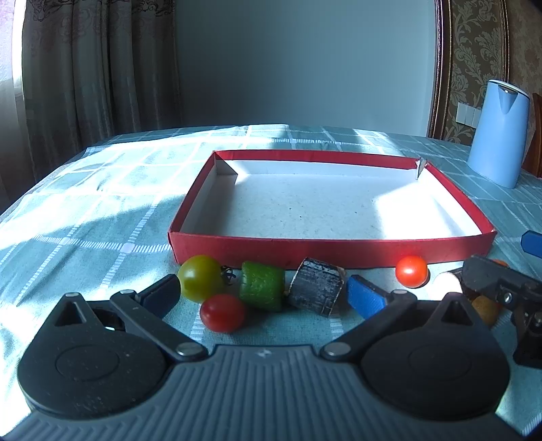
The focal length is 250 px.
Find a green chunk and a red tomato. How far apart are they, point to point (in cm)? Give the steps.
Green chunk: pixel (262, 282), depth ≈ 15.3 cm
Red tomato: pixel (223, 311), depth ≈ 14.1 cm
Gap across the image ≈ 2.8 cm
Depth gap = 15.3 − 14.1 = 1.2 cm
Total distance = √(gap across the image² + depth gap²) = √(2.8² + 1.2²) = 3.0 cm
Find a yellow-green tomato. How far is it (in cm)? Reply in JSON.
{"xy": [200, 274], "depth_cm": 15.5}
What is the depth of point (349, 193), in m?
0.301
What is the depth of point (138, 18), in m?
0.774
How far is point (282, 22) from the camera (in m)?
0.886
